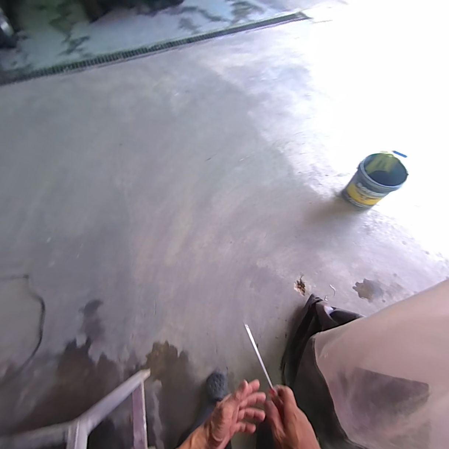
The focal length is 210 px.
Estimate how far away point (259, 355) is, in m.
0.49
